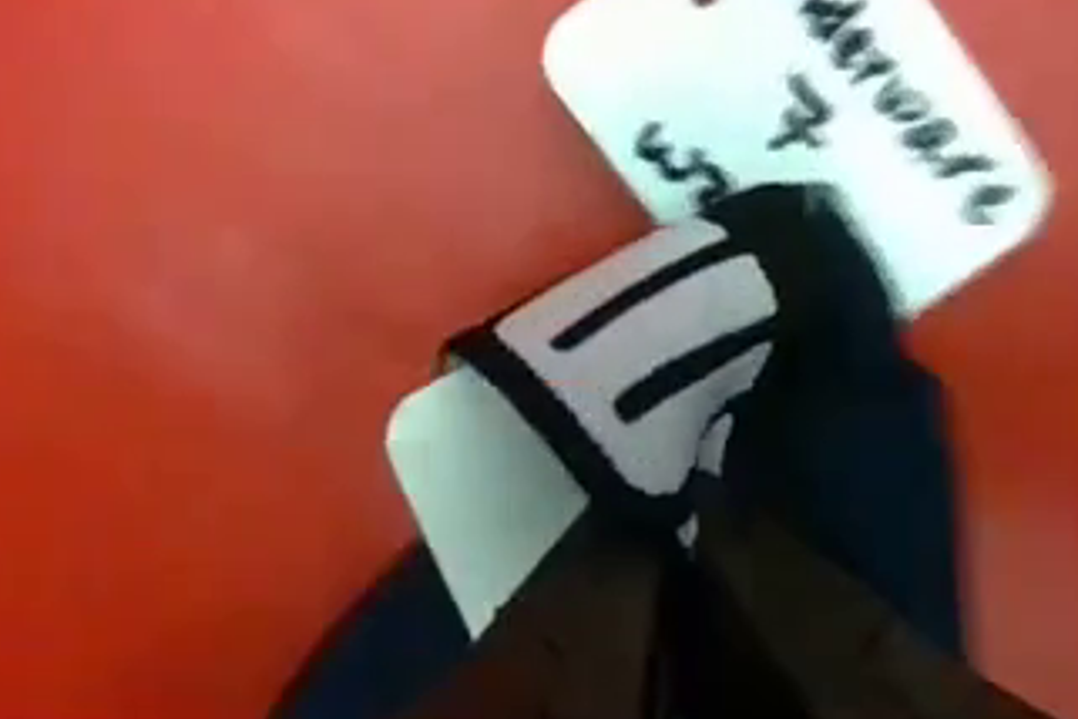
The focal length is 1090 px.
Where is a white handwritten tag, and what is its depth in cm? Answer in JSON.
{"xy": [811, 62], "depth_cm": 10.4}
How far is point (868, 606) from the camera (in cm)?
7.9
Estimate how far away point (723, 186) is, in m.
0.109
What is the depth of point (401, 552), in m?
0.129
